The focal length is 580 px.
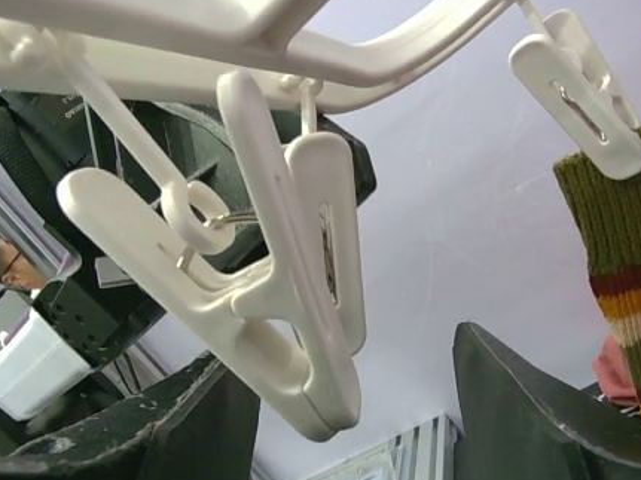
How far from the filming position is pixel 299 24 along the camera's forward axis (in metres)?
0.098

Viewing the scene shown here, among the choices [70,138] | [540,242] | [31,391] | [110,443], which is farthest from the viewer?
[540,242]

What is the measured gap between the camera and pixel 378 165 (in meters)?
0.644

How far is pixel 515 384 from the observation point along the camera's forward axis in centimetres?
9.5

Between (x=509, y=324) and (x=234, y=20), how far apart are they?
2.105ft

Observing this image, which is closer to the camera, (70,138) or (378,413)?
(70,138)

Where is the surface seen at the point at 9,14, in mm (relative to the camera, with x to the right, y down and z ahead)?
(-37, -27, 73)

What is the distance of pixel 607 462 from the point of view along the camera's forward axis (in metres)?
0.058

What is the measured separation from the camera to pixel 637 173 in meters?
0.124

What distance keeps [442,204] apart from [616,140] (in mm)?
526

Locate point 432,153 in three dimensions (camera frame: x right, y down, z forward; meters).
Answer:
(0.121, -0.093, 0.625)

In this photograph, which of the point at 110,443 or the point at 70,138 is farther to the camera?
the point at 70,138

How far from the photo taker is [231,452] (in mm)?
111

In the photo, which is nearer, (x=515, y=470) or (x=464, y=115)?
(x=515, y=470)

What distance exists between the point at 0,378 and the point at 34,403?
3.0cm

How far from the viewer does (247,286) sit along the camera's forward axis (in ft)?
0.353

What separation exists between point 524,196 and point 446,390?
270 mm

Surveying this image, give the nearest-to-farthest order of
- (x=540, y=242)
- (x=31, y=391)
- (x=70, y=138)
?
(x=70, y=138)
(x=31, y=391)
(x=540, y=242)

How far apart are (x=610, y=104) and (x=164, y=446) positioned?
11.1 cm

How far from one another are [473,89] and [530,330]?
0.288 metres

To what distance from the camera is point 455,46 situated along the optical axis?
0.131 m

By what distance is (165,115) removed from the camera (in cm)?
18.4

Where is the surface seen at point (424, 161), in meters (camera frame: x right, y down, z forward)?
(0.114, -0.085, 0.630)
